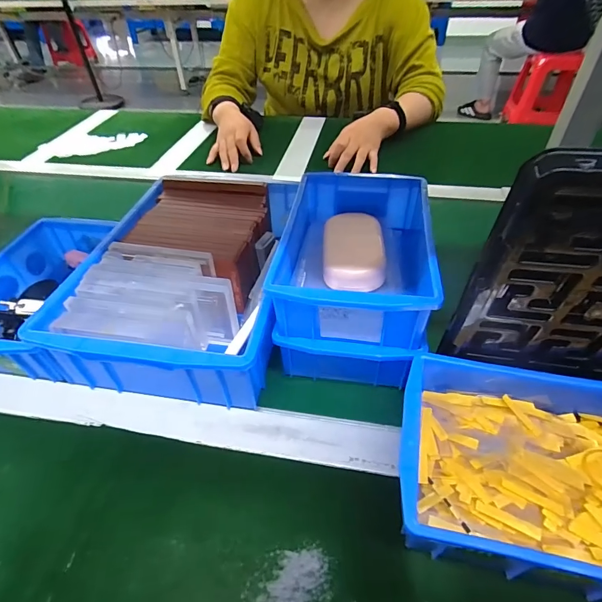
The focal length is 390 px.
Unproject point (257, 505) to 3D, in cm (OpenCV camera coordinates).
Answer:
(-3.2, 15.4, 29.1)

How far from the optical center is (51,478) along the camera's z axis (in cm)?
31.6

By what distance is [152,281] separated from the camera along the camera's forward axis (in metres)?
0.366

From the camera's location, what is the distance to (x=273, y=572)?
26.2 centimetres

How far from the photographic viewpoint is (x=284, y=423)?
13.51 inches

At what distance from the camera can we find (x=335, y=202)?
433mm

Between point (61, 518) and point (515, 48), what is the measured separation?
293.2cm

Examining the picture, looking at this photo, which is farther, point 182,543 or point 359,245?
point 359,245

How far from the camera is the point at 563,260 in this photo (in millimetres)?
213

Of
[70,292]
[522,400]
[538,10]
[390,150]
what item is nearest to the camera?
[522,400]

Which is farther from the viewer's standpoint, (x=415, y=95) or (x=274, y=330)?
(x=415, y=95)

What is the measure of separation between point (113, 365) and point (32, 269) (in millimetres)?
220

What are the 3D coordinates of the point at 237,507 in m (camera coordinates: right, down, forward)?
(-0.047, 0.155, 0.290)

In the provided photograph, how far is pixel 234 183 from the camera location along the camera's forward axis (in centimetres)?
48.8

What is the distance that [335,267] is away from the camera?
35.8 cm

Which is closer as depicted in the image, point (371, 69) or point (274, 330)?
point (274, 330)

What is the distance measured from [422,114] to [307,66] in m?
0.286

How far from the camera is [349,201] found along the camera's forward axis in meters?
0.432

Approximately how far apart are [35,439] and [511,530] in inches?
15.09

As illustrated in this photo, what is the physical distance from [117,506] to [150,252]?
0.231 metres

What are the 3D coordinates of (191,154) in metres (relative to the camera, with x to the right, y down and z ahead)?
(-0.212, -0.282, 0.745)

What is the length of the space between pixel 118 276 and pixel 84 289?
31 millimetres

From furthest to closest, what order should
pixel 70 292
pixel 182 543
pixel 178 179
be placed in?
pixel 178 179, pixel 70 292, pixel 182 543
